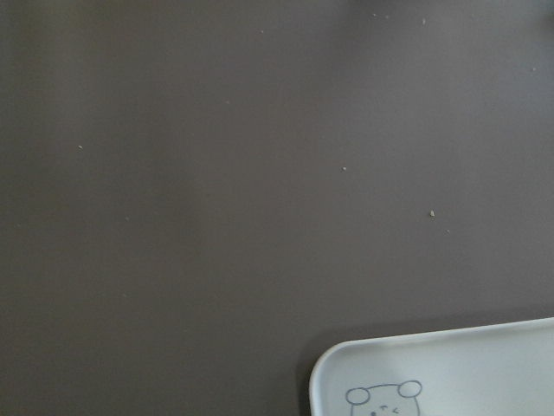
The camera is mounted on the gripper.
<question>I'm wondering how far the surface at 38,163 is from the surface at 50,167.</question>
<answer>0.9 centimeters</answer>
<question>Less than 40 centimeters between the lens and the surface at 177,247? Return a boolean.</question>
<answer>true</answer>
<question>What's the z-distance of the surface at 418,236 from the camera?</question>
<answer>32.5 centimeters</answer>
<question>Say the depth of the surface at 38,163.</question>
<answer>29.5 centimeters</answer>
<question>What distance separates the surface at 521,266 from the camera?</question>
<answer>33.2 centimeters</answer>
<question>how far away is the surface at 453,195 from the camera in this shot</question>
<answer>33.4 centimeters</answer>
